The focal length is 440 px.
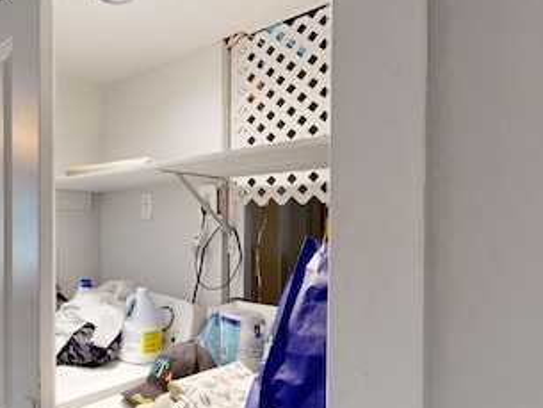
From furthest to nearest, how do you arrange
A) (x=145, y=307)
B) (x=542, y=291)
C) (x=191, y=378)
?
(x=145, y=307), (x=191, y=378), (x=542, y=291)

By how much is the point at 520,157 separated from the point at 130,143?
1.83 metres

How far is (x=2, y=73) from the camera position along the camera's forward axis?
891 mm

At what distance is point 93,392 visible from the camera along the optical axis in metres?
1.17

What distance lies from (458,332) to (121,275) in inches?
71.1

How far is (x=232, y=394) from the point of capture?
3.61ft

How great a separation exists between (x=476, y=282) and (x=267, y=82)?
138cm

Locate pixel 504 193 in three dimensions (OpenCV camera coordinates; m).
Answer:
(0.17, -0.01, 0.40)

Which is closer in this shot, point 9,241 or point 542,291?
point 542,291

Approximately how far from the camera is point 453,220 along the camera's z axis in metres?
0.41

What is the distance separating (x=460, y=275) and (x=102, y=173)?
1.33 meters

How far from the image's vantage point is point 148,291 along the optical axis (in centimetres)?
174

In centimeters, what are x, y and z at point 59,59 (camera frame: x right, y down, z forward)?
(-91, -63, 176)

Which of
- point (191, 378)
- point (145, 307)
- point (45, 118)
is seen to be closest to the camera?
point (45, 118)

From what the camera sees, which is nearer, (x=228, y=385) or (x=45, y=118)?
(x=45, y=118)

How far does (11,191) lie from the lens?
844 mm

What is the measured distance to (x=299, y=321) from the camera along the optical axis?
32.2 inches

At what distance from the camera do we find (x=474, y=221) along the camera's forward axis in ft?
1.33

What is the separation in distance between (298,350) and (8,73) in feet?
2.73

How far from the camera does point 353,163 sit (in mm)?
444

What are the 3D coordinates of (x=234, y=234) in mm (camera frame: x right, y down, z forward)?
(-156, 117, 1692)

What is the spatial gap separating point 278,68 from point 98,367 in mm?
1225

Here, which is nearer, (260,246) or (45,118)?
(45,118)
